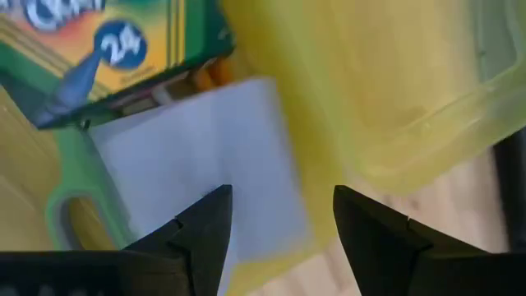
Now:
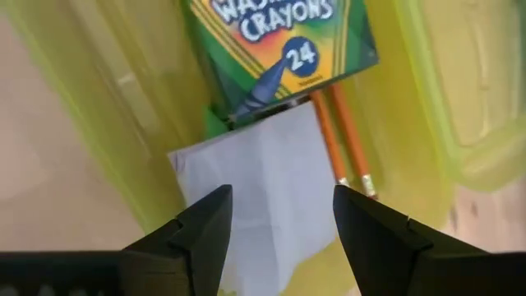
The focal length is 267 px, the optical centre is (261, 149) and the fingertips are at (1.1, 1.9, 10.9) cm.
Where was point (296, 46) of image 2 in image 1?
[113, 32]
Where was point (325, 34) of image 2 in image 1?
[154, 13]
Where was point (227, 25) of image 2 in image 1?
[6, 11]
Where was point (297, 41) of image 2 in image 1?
[114, 26]
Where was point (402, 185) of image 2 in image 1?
[313, 186]
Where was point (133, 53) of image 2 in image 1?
out of view
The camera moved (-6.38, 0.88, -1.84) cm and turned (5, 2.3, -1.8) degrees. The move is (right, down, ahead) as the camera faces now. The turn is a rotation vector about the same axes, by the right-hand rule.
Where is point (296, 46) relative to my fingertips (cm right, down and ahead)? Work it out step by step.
Match in image 1: (113, 32)
Lens distortion: small
Corrected for the turn = (113, 32) rotated by (-5, -2.3, 1.8) degrees = (107, 52)
Shift in x = 107 - 296 = -189 px
Pixels from centre = 107 - 261 = -154 px
Depth = (focal length * move right - pixels from centre * move ahead) / shift = (267 * (-6.38) - (-154) * (-1.84)) / (-189) = (-1703.46 - 283.36) / (-189) = -1986.82 / (-189) = 10.5 cm
Right of the camera = (x - centre x) * depth / focal length = (296 - 261) * 10.5 / 267 = 1.4 cm
Down from the camera = (y - centre y) * depth / focal length = (46 - 149) * 10.5 / 267 = -4.1 cm
From the fingertips = (right, down, depth) - fingertips = (1.4, -4.1, 10.5) - (1.1, 1.9, 10.9) = (0.3, -6.0, -0.4) cm
Between the fingers? no
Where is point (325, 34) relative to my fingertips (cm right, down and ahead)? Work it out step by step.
Match in image 1: (154, 13)
Lens distortion: small
Corrected for the turn = (154, 13) rotated by (-5, -2.3, 1.8) degrees = (150, 36)
Shift in x = 150 - 325 = -175 px
Pixels from centre = 150 - 261 = -111 px
Depth = (focal length * move right - pixels from centre * move ahead) / shift = (267 * (-6.38) - (-111) * (-1.84)) / (-175) = (-1703.46 - 204.24) / (-175) = -1907.7 / (-175) = 10.9 cm
Right of the camera = (x - centre x) * depth / focal length = (325 - 261) * 10.9 / 267 = 2.6 cm
Down from the camera = (y - centre y) * depth / focal length = (34 - 149) * 10.9 / 267 = -4.7 cm
From the fingertips = (right, down, depth) - fingertips = (2.6, -4.7, 10.9) - (1.1, 1.9, 10.9) = (1.5, -6.6, 0.0) cm
Between the fingers? no
